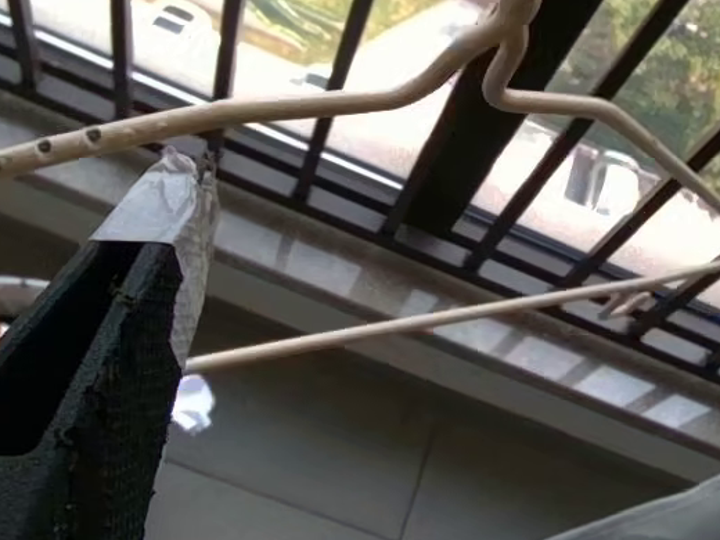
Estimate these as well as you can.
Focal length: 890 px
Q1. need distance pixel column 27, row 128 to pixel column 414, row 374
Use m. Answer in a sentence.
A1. I'd say 0.67 m.

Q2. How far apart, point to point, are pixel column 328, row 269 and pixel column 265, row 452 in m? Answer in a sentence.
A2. I get 0.34 m.

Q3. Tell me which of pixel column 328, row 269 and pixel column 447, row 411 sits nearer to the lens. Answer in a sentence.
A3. Pixel column 328, row 269 is closer.

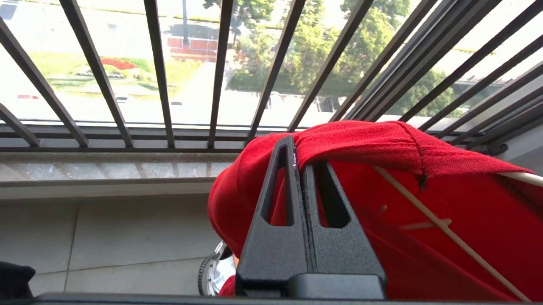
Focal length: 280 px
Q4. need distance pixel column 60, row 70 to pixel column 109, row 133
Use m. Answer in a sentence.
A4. I'd say 0.28 m.

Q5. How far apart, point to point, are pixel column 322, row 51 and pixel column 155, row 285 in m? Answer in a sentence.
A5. I get 1.03 m.

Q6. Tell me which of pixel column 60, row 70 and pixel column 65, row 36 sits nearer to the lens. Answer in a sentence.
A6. Pixel column 65, row 36 is closer.

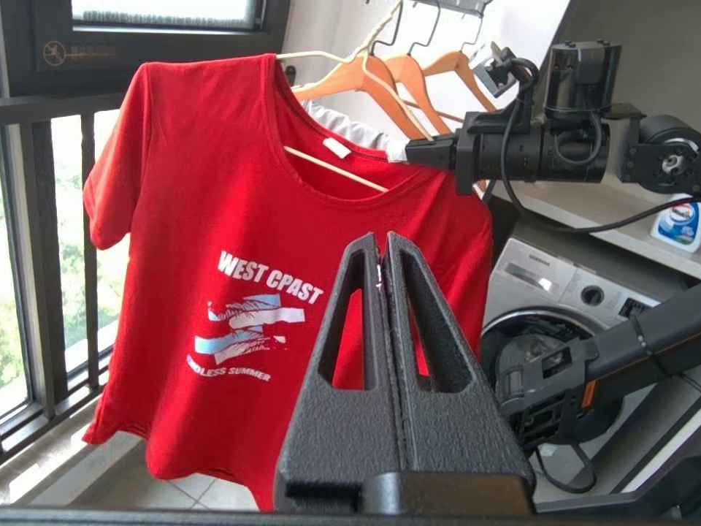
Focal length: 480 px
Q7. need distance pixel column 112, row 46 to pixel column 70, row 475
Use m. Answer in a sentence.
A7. I'd say 1.03 m.

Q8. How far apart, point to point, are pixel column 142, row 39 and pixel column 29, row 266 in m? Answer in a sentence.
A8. I get 0.53 m.

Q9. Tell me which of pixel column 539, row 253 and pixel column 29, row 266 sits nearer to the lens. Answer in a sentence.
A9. Pixel column 29, row 266 is closer.

